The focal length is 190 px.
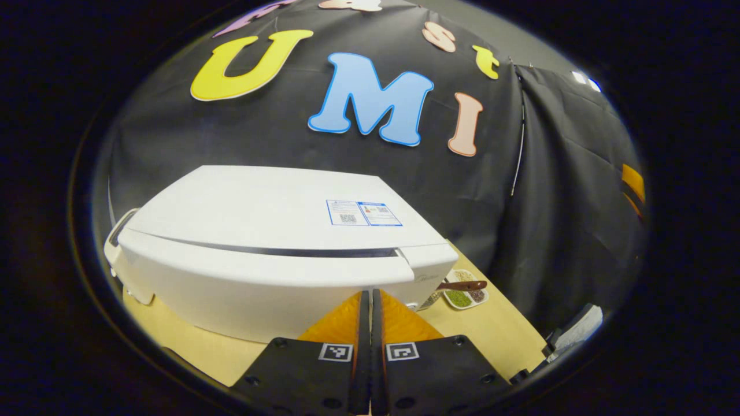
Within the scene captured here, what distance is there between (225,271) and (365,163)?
51.1 cm

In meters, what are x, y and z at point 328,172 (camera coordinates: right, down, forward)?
(-0.089, -0.097, 0.384)

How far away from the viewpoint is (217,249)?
117 mm

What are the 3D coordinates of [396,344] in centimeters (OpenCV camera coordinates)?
(1.2, 7.0, 6.4)

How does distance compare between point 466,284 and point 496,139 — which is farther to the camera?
point 496,139

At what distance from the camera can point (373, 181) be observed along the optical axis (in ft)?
1.30

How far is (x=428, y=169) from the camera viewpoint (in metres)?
0.63

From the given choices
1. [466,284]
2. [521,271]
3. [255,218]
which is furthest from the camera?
[521,271]

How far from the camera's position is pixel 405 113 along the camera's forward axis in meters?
0.50

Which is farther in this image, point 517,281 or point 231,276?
point 517,281

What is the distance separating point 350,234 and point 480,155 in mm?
761

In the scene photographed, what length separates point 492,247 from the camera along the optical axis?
0.84 m

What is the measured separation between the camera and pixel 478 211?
2.510 feet

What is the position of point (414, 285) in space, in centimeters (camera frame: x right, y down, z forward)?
(5.2, 9.9, 19.9)

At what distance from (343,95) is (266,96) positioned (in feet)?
0.71

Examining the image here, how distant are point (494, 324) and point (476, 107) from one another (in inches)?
35.38

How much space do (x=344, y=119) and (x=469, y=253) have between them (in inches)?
34.71

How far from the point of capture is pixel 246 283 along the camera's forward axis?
0.11 m

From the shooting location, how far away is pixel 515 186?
2.327 feet

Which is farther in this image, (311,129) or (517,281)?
(517,281)

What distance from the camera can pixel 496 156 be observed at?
0.70 metres

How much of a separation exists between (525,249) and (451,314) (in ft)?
1.96

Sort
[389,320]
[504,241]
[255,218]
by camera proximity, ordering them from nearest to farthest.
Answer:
1. [389,320]
2. [255,218]
3. [504,241]
